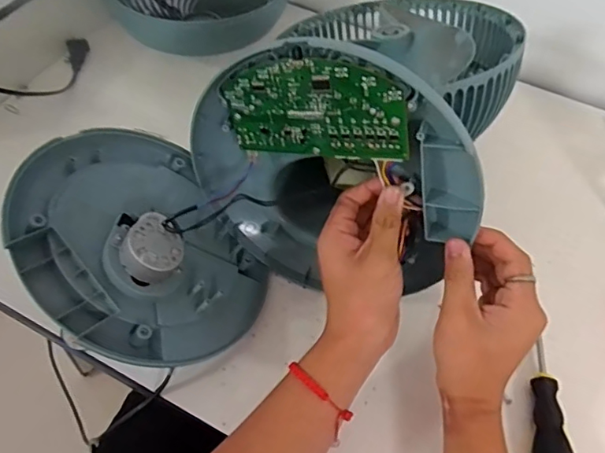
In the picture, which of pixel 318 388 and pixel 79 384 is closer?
pixel 318 388

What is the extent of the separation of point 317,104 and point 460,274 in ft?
0.556

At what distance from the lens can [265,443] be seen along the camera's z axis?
1.237 ft

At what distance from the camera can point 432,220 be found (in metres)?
0.457

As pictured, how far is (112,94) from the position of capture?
26.05 inches

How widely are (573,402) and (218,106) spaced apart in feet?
1.333

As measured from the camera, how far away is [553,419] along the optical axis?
1.507 feet

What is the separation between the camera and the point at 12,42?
633 mm

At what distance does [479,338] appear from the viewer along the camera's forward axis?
40.5 cm

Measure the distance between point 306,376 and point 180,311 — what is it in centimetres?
12.3

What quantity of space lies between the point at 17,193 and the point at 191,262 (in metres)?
0.155

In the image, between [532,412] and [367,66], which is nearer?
[367,66]

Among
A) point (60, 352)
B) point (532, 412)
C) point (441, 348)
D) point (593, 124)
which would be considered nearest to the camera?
point (441, 348)

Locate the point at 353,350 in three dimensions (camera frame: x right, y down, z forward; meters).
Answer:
(0.038, 0.092, 0.400)

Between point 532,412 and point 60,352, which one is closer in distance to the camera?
point 532,412

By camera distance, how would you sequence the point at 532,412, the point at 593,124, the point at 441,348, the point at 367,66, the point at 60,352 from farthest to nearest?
the point at 60,352 → the point at 593,124 → the point at 532,412 → the point at 441,348 → the point at 367,66

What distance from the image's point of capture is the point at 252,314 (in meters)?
0.493

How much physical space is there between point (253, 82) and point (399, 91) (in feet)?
0.365

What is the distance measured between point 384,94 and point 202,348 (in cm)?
25.5

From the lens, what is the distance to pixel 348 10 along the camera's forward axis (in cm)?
64.7

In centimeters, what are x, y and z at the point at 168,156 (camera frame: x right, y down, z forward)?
(-14.0, -7.2, 54.7)

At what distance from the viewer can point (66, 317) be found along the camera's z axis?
399 mm

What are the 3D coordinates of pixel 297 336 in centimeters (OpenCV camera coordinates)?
(-0.5, 10.6, 51.5)
